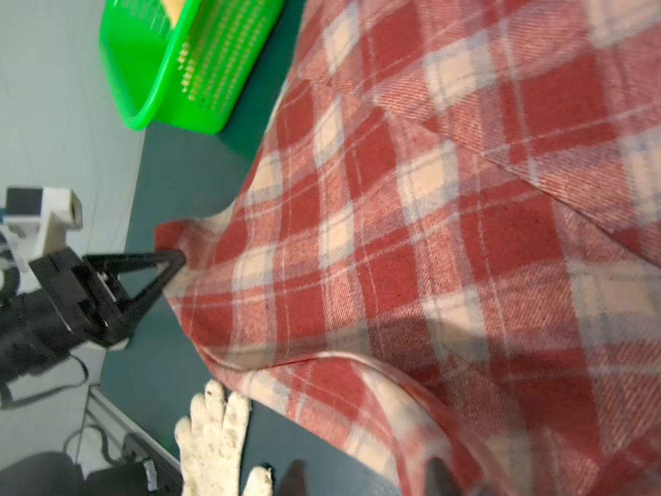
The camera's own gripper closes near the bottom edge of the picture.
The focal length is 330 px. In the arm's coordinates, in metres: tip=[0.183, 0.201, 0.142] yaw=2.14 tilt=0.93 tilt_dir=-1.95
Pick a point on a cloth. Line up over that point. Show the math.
Cloth: at (510, 159)
Spot straight below the gripper: (480, 429)
Offset right in the picture ≈ 0.030 m
Offset up in the picture ≈ 0.138 m
Picture right, in the arm's axes = (cos(yaw), sin(yaw)) = (cos(2.14), sin(2.14)) = (-0.539, 0.842)
Picture up, in the arm's axes = (-sin(yaw), cos(yaw)) = (-0.842, -0.539)
Move = offset right * picture right + offset up * picture up = 0.030 * (-0.539, 0.842) + 0.138 * (-0.842, -0.539) = (-0.132, -0.049) m
New position = tip + move = (0.183, 0.201) + (-0.132, -0.049) = (0.051, 0.152) m
Length of the move = sqrt((-0.132)^2 + (-0.049)^2) = 0.141 m
Lined up already (within 0.02 m)? 0.141 >= 0.02, so no
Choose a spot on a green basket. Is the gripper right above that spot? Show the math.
Green basket: at (177, 73)
Spot straight below the gripper: (480, 429)
Offset right in the picture ≈ -0.275 m
Offset up in the picture ≈ 0.327 m
Picture right, in the arm's axes = (cos(yaw), sin(yaw)) = (cos(2.14), sin(2.14)) = (-0.539, 0.842)
Picture up, in the arm's axes = (-sin(yaw), cos(yaw)) = (-0.842, -0.539)
Move = offset right * picture right + offset up * picture up = -0.275 * (-0.539, 0.842) + 0.327 * (-0.842, -0.539) = (-0.127, -0.408) m
New position = tip + move = (0.183, 0.201) + (-0.127, -0.408) = (0.056, -0.207) m
Length of the move = sqrt((-0.127)^2 + (-0.408)^2) = 0.427 m
Lined up (within 0.02 m)? 0.427 >= 0.02, so no
